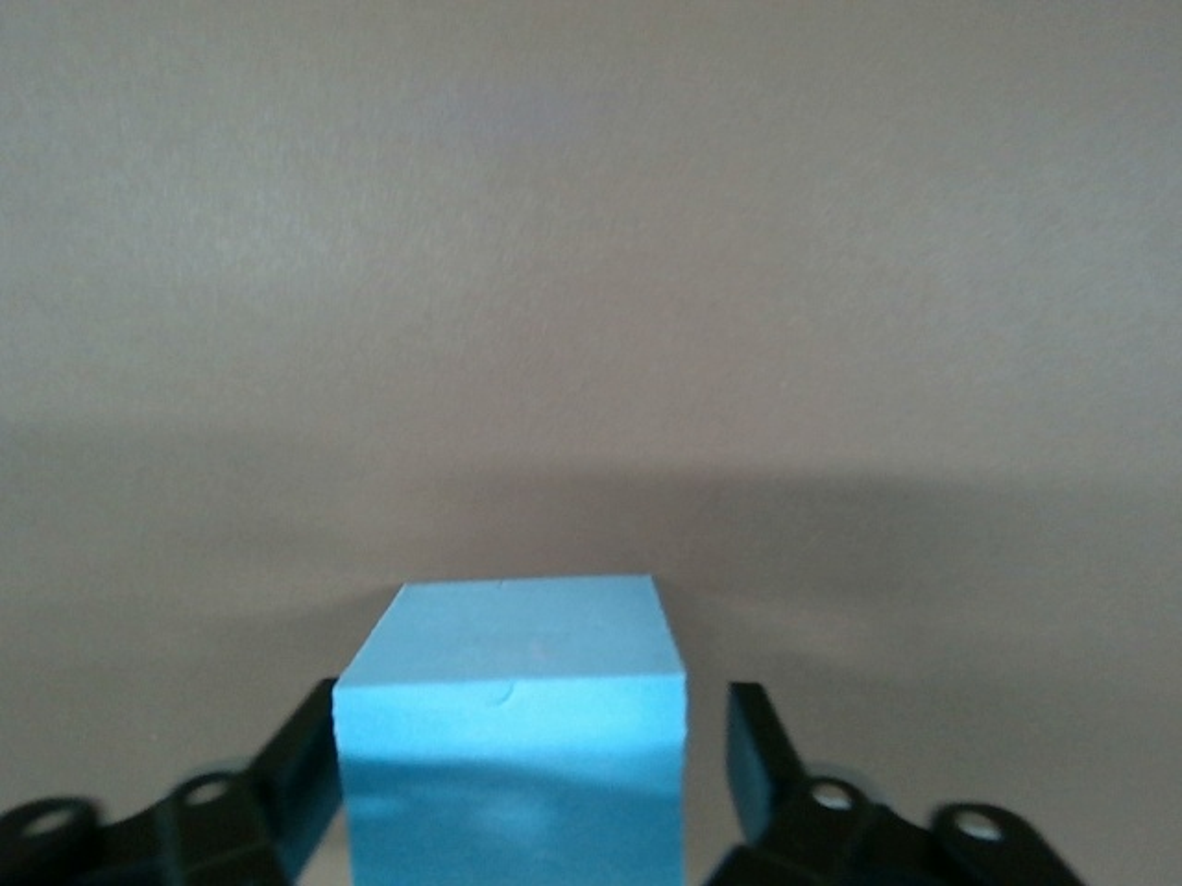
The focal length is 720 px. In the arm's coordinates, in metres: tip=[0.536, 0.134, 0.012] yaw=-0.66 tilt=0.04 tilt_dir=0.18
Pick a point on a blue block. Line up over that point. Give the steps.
Blue block: at (508, 739)
Going straight down, the gripper lands at: (548, 705)
Gap right in the image ≈ -0.005 m
Gap up in the image ≈ 0.014 m (as if seen from straight overhead; perspective puts the point's pixel below the landing spot)
Image right, in the arm's axes = (cos(yaw), sin(yaw)) = (cos(-0.66), sin(-0.66)) = (0.790, -0.613)
Image up, in the arm's axes = (-sin(yaw), cos(yaw)) = (0.613, 0.790)
Move = gap right × image right + gap up × image up = -0.005 × (0.790, -0.613) + 0.014 × (0.613, 0.790) = (0.005, 0.014) m
Goal = tip + move = (0.536, 0.134) + (0.005, 0.014) = (0.541, 0.148) m
Distance to move = √(0.005² + 0.014²) = 0.015 m
Lined up before moving (within 0.02 m)? 0.015 < 0.02, so yes
